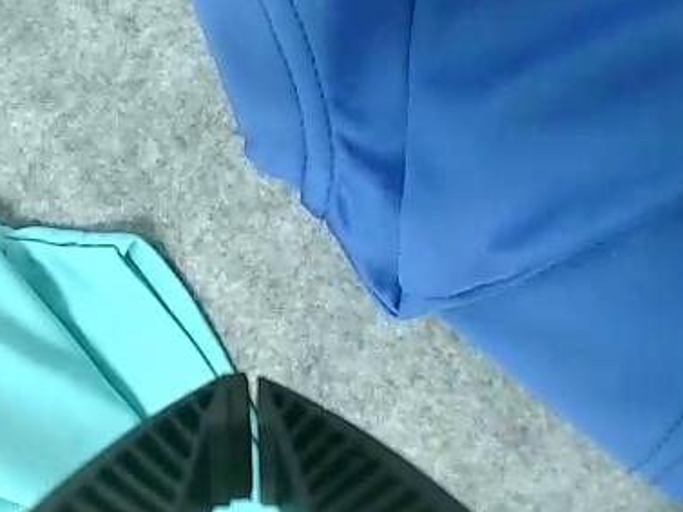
> how far between the blue shirt located at [591, 131] and the surface at [379, 474]
Use centimeters. Format: JSON
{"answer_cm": 14.2}
> What's the depth of the surface at [321, 189] in this frame? Use centimeters. Format: JSON
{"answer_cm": 23.5}
> Say the depth of the blue shirt located at [591, 131]. Use centimeters. Format: JSON
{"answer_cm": 21.9}
> is the camera less than 41 cm away from the surface at [584, 440]
Format: JSON
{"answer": true}
> I need to know: is the surface at [379, 474] nearer the camera than the surface at [504, 8] is? Format: JSON
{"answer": true}
> Identify whichever of the surface at [151, 196] and the surface at [218, 467] lies farther from the camera. Format: JSON
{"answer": "surface at [151, 196]"}
> From this vantage point, how far off is the surface at [613, 257]? Use centimeters. Format: JSON
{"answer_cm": 22.8}
